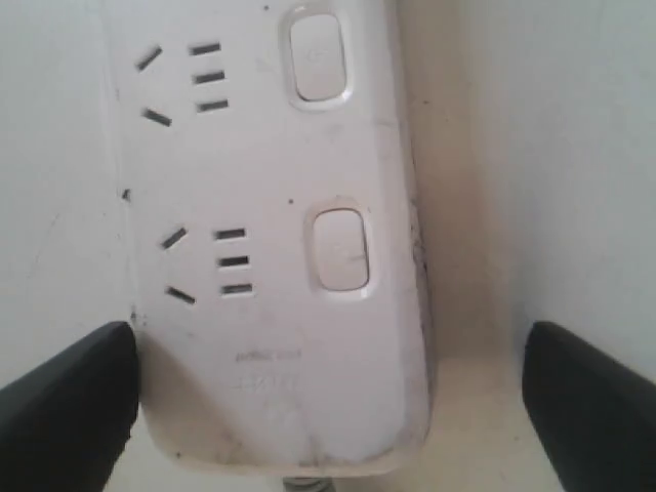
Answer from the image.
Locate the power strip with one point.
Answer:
(x=268, y=164)
